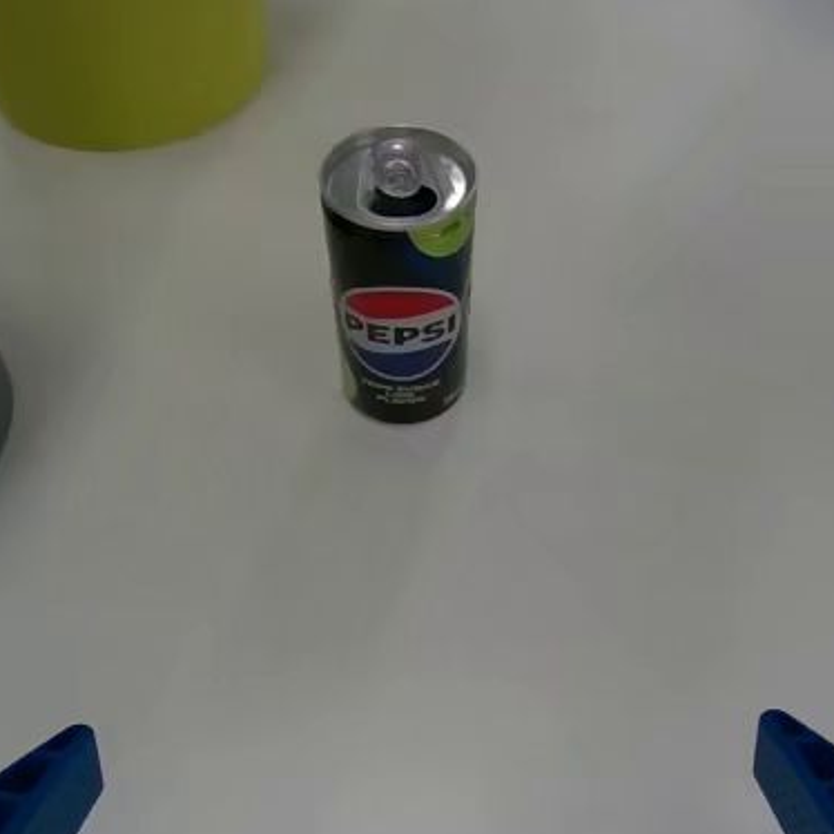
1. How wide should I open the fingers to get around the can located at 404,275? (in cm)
4.8 centimeters
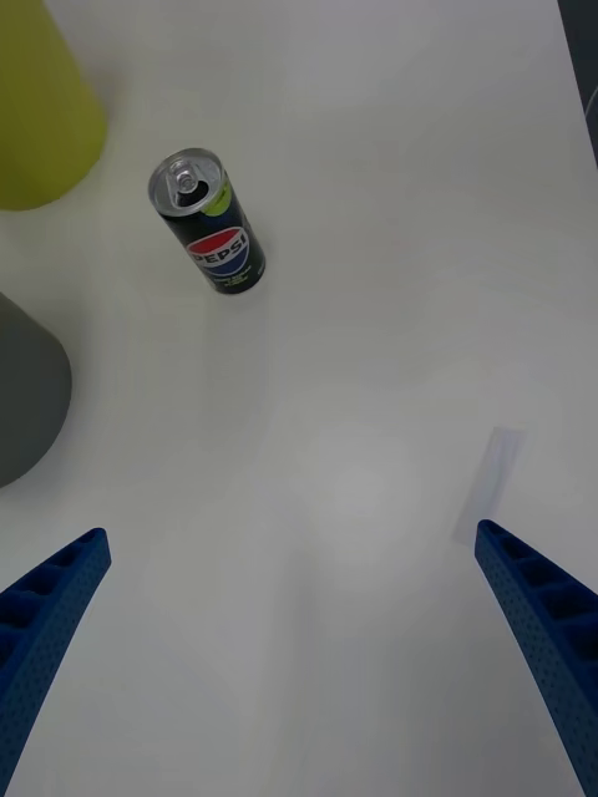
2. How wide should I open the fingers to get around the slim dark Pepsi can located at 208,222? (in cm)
4.8 centimeters
